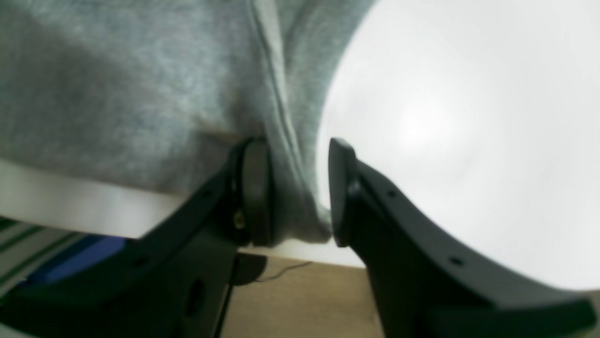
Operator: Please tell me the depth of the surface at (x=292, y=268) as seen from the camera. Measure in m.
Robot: The surface at (x=292, y=268) sits about 0.993 m away.
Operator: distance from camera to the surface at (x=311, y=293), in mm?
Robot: 1013 mm or so.
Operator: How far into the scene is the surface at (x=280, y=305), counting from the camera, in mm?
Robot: Close to 1006 mm.
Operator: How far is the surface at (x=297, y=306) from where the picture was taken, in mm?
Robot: Somewhere near 1014 mm.
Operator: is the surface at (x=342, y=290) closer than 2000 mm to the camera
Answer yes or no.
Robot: Yes.
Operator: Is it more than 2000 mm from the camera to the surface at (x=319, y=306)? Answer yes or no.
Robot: No.
